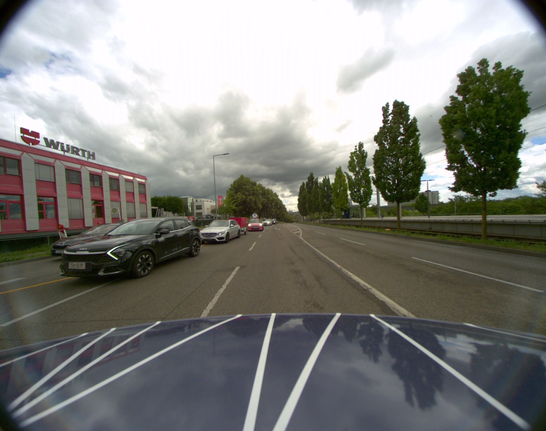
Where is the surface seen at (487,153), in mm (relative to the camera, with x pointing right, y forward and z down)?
(8944, 8019, -2666)

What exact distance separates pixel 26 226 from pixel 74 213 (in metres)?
3.57

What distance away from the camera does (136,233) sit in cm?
684

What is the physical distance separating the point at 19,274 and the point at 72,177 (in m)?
17.6

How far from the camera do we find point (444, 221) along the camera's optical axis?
52.8ft

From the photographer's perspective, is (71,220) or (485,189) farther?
(71,220)

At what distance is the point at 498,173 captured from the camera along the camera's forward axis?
7828 mm

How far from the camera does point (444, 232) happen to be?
15289mm

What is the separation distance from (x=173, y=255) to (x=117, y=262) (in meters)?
1.84

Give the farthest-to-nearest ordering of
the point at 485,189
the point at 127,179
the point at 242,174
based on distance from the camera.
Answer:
the point at 242,174
the point at 127,179
the point at 485,189

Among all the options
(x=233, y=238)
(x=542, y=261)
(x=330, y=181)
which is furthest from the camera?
(x=330, y=181)

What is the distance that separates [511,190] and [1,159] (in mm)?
33785

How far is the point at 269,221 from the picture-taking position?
130 ft

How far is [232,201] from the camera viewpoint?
34.6 m

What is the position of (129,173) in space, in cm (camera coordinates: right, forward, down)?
(-1947, 2589, -597)

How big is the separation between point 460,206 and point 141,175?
158 ft

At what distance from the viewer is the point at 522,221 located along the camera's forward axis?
36.4ft

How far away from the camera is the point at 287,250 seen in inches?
357

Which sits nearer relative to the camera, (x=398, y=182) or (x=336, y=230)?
(x=398, y=182)

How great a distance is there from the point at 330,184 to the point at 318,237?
1913 centimetres

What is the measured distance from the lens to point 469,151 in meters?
8.46

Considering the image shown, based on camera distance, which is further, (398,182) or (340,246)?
(398,182)

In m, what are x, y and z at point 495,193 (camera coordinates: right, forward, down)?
(9.22, 7.98, -0.99)
